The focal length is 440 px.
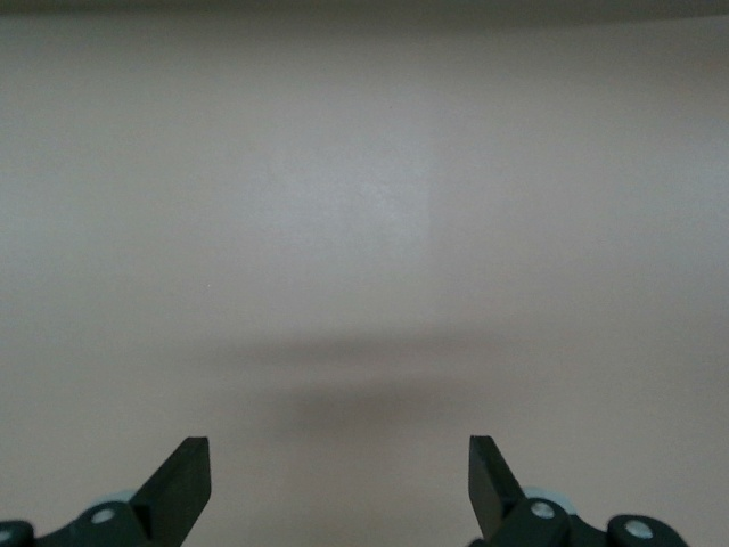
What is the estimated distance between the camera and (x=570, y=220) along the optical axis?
537mm

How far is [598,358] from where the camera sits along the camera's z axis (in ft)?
1.791

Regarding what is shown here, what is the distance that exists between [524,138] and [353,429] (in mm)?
411

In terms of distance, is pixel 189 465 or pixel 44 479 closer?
pixel 189 465

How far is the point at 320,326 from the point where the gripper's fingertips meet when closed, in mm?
376

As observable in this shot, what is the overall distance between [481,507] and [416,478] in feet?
1.496

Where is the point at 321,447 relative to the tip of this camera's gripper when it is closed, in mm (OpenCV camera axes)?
(-47, 146, 380)

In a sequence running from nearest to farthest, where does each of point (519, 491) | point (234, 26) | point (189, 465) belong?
point (519, 491), point (189, 465), point (234, 26)

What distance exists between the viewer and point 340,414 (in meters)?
0.543

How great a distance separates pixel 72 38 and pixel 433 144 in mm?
444

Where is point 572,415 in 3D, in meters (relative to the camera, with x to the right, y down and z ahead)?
(0.255, 0.171, 0.548)

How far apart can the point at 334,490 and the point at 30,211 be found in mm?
501

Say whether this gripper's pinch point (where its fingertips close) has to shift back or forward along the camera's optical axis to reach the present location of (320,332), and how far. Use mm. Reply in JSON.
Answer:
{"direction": "forward", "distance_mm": 373}

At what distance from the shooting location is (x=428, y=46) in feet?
1.719

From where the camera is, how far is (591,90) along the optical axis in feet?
1.738

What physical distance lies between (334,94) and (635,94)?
0.364 meters

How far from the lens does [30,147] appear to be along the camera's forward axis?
1.708 ft

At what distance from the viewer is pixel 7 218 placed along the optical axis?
524 millimetres

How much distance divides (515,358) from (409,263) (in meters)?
0.176

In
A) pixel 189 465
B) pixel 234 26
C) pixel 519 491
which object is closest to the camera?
pixel 519 491

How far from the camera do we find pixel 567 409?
0.548m

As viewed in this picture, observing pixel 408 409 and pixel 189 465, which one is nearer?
pixel 189 465

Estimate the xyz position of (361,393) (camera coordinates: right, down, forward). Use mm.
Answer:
(-8, 141, 542)

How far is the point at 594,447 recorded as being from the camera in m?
0.551

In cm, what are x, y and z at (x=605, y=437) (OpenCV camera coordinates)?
(29.8, 19.9, 55.0)

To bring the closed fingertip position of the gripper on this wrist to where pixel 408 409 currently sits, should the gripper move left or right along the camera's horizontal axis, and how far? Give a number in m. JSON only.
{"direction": "right", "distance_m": 0.060}
